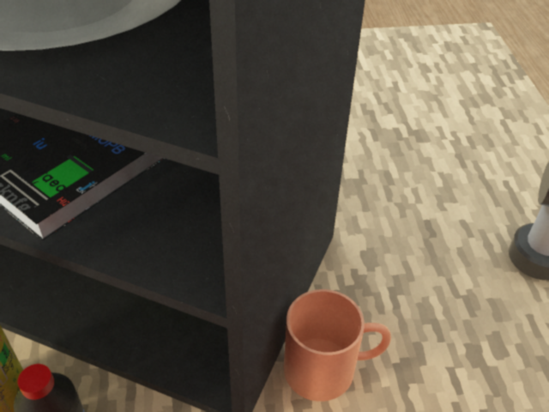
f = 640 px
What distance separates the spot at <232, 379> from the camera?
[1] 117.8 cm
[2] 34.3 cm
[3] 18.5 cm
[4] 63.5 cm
[4] 63.5 cm
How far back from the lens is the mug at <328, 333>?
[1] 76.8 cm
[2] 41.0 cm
[1] 76.8 cm
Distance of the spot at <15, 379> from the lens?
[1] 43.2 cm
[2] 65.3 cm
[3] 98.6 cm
[2] 65.3 cm
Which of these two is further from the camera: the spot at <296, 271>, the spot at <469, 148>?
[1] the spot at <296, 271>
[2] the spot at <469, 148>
[2] the spot at <469, 148>
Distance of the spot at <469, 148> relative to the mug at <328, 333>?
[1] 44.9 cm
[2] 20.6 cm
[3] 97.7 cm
[1] 44.9 cm
